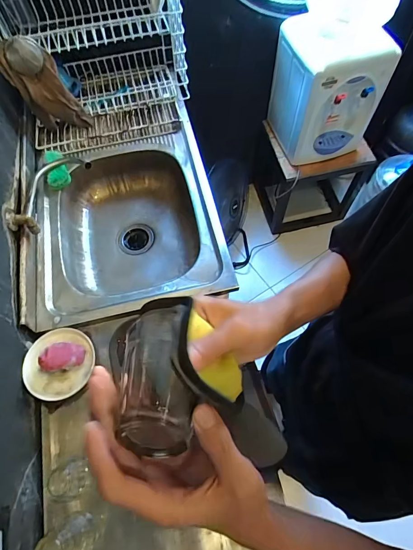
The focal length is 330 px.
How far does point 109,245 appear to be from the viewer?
3.341ft

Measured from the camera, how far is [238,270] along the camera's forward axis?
1.69m

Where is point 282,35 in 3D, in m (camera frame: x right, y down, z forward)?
(0.270, -0.855, 1.187)

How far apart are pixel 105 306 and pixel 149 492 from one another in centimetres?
62.1

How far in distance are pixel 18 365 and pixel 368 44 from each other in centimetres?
145.1

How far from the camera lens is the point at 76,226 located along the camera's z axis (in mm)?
991

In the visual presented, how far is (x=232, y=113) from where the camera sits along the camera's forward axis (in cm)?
143.5

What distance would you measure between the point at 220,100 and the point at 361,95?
51.3cm

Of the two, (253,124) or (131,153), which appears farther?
(253,124)

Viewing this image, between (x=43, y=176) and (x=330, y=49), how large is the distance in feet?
3.54

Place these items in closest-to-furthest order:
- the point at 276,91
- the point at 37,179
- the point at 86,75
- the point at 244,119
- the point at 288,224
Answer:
the point at 37,179, the point at 86,75, the point at 276,91, the point at 244,119, the point at 288,224

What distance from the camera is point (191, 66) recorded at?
102.0 cm

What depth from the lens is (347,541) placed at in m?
0.31

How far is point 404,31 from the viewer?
3.608ft

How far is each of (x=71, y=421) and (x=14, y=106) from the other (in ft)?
2.86

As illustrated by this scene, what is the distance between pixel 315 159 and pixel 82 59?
93.3cm

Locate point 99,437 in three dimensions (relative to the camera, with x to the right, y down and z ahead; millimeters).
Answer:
(-65, 99, 204)

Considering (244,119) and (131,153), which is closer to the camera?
(131,153)

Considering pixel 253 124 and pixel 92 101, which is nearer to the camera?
pixel 92 101

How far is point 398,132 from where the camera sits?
1.59 meters

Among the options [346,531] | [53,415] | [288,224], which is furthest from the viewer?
[288,224]

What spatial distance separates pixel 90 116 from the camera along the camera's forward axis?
1018 mm

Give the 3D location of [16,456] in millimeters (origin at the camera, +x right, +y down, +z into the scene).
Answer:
(-347, 332, 607)
